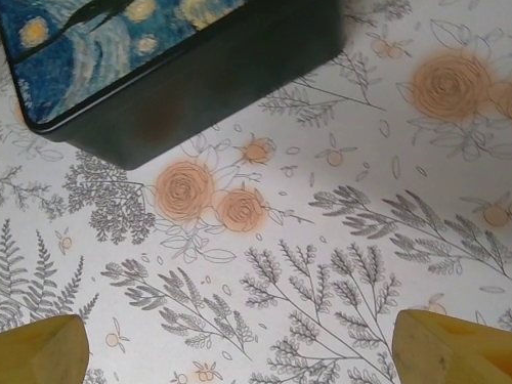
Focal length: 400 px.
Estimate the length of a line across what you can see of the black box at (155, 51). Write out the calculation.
Physical span ~ 19.2 cm
Edges: (5, 51), (340, 51)
Span in the image = 340 - 5 = 335 px
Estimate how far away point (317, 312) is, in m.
0.223
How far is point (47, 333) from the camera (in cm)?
8.0
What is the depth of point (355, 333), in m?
0.215
